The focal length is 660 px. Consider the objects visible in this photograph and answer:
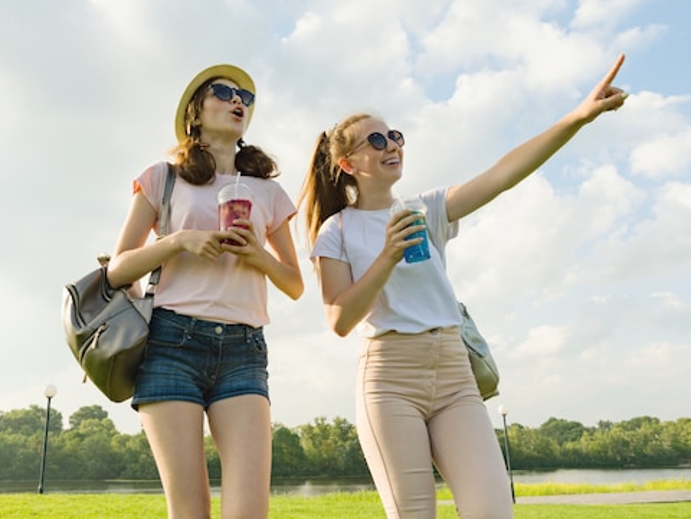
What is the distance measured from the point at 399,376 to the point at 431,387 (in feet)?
0.45

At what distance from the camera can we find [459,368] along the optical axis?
9.23ft

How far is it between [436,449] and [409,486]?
0.67 ft

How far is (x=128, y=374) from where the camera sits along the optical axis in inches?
108

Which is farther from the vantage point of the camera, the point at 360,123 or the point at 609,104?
the point at 360,123

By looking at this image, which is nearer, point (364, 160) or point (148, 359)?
point (148, 359)

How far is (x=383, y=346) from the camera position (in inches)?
111

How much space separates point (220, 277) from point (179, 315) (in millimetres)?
236

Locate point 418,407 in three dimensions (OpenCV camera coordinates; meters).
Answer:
(0.30, 0.62, 2.74)

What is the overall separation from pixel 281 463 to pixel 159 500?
35.4m

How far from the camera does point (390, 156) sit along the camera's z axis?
10.7 ft

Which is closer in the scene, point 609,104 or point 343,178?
point 609,104

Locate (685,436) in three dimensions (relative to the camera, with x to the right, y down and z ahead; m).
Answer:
(37.91, 19.63, 72.03)

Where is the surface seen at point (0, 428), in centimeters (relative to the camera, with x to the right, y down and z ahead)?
(-2728, 1341, 5338)

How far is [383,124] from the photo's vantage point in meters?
3.40

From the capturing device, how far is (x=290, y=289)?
10.1 feet

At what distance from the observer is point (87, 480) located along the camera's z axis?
45992 mm

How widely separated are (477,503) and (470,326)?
0.94 m

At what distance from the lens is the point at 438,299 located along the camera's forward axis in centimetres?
292

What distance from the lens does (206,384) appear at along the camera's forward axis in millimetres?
2744

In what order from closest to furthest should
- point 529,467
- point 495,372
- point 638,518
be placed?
point 495,372, point 638,518, point 529,467

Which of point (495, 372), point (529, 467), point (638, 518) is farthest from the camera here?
point (529, 467)

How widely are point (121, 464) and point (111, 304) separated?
4867 centimetres
